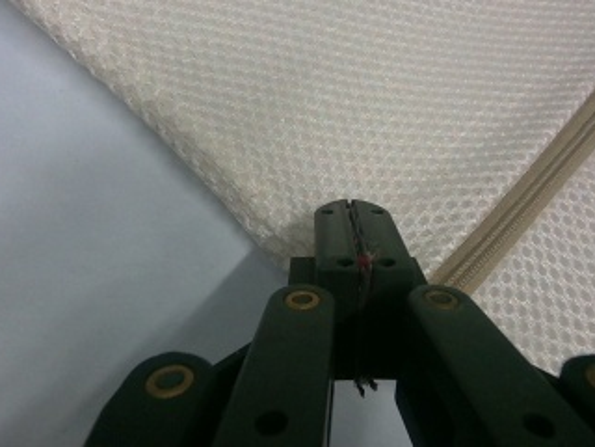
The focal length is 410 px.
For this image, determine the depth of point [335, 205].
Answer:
approximately 9.7 centimetres
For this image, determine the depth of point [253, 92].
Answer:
approximately 12.0 centimetres
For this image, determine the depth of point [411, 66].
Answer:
approximately 13.3 centimetres
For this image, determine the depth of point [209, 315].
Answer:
approximately 10.4 centimetres
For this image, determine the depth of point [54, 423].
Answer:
approximately 9.2 centimetres
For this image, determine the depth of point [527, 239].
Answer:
approximately 12.3 centimetres
